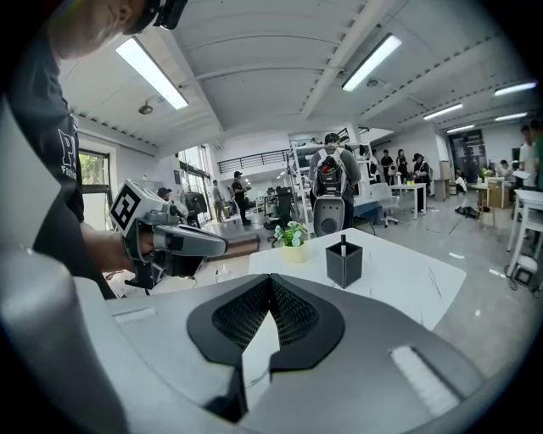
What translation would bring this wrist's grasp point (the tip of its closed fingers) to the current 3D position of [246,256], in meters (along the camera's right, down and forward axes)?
(-0.483, 0.768, 2.207)

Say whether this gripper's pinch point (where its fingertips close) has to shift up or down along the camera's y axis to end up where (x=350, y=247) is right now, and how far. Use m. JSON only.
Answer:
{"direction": "down", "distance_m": 0.065}

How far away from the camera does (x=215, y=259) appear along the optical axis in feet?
7.660

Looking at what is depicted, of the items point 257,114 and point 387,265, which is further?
point 257,114

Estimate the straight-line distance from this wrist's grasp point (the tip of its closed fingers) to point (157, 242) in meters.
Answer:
0.169

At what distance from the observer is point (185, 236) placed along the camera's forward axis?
156 mm

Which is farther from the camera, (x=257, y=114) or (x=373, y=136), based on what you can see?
(x=373, y=136)

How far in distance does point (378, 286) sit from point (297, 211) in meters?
2.705

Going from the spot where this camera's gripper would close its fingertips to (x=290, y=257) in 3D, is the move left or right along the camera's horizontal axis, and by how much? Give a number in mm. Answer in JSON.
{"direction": "right", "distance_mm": 91}

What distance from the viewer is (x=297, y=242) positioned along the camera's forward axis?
51.9 centimetres

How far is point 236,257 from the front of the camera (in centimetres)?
235.5

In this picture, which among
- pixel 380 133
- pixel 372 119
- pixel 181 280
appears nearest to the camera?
pixel 181 280

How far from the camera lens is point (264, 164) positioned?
462.7 centimetres

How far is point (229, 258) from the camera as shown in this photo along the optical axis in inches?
90.91

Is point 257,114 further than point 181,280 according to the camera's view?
Yes

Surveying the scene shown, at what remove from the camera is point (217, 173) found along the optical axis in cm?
444.0

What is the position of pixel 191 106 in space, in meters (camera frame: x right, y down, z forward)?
(-1.409, -1.853, 1.612)

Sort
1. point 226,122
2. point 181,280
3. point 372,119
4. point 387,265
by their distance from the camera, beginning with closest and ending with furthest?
point 387,265, point 181,280, point 226,122, point 372,119

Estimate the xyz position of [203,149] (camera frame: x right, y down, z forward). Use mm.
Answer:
(-2715, -2485, 4368)

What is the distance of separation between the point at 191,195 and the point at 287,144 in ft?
12.734

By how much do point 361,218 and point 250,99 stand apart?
3.019 m

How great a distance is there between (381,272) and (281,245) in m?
2.241

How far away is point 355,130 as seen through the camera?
9.330 feet

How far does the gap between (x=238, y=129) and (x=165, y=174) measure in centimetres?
241.8

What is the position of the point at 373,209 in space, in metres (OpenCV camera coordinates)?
(1.728, -0.053, 1.857)

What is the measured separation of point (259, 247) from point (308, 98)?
3280 millimetres

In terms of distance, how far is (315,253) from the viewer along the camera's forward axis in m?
0.614
